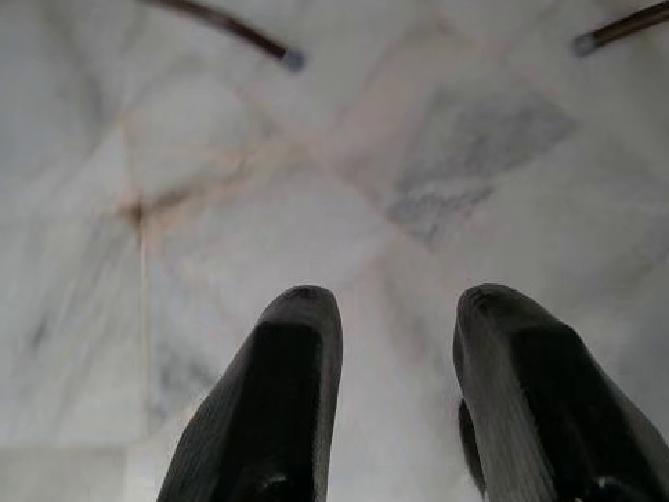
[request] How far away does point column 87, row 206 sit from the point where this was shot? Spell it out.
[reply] Thirty-three inches
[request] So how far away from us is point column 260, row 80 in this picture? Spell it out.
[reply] Thirty-three inches
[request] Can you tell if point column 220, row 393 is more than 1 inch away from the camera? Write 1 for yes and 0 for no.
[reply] 1
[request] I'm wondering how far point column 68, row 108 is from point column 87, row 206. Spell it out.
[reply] Seven inches
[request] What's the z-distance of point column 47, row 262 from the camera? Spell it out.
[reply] Thirty-three inches
